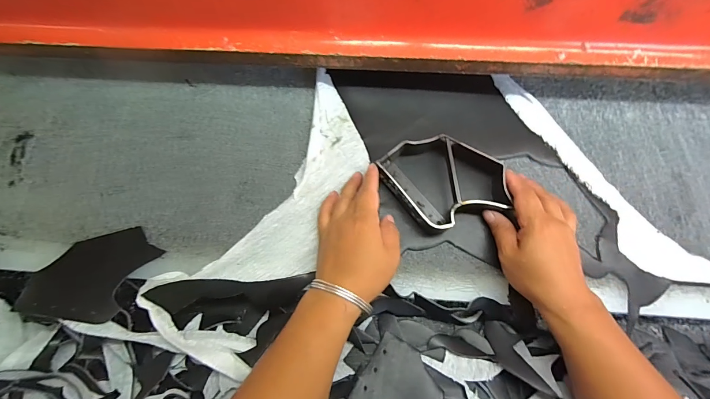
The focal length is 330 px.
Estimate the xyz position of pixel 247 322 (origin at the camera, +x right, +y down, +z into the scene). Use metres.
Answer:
(-0.125, 0.144, 0.385)

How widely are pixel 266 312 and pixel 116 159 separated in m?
0.273

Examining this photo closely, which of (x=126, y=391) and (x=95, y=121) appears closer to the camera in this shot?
(x=126, y=391)

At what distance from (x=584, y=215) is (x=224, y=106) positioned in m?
0.467

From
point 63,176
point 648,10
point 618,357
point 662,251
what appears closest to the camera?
point 618,357

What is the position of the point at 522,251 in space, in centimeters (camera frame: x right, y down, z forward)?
(16.4, 5.1, 32.2)

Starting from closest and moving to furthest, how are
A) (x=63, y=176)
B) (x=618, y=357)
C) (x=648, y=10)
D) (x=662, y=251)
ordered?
1. (x=618, y=357)
2. (x=648, y=10)
3. (x=662, y=251)
4. (x=63, y=176)

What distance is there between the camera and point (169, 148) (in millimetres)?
420

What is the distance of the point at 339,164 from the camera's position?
0.402 meters

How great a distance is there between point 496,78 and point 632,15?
0.471 feet

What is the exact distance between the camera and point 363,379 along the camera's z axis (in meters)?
0.349

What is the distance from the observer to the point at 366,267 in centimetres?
31.0

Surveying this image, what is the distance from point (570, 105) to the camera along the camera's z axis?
1.404ft

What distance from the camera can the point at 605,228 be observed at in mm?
378

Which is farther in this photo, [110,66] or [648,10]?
[110,66]

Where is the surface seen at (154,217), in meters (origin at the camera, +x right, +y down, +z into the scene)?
(-0.239, 0.021, 0.391)

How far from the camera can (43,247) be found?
38.4 cm

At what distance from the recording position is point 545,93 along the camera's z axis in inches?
17.05

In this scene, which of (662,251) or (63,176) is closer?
(662,251)

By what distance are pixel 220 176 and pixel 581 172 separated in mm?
441

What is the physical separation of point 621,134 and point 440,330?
0.336 metres

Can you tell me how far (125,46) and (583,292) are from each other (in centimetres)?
56.4

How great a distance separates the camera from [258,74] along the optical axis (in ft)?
1.489
